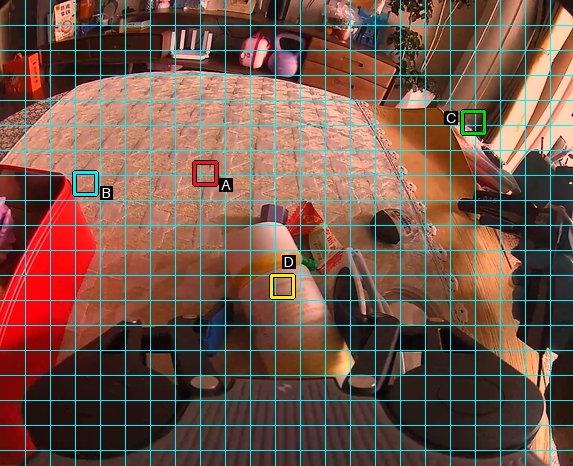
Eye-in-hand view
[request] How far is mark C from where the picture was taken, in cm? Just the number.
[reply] 120.8
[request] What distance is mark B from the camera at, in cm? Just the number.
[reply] 19.3
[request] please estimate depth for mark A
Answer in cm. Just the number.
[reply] 23.4
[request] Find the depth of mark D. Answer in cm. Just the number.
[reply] 13.1
